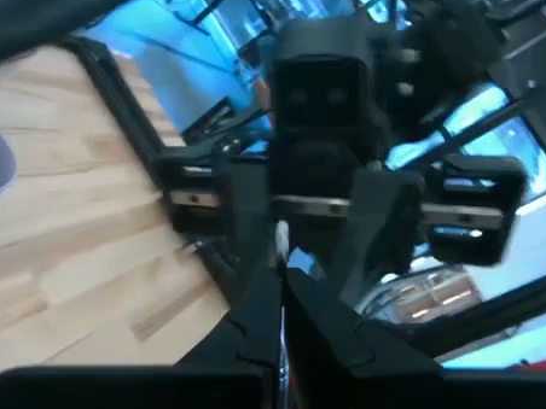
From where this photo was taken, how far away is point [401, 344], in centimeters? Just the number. 6.6
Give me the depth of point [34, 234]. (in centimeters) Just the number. 42.2
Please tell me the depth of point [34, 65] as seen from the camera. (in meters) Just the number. 0.575
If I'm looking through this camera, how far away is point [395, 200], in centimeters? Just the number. 17.4
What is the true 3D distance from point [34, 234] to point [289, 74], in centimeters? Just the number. 37.7
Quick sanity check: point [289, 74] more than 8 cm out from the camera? Yes.
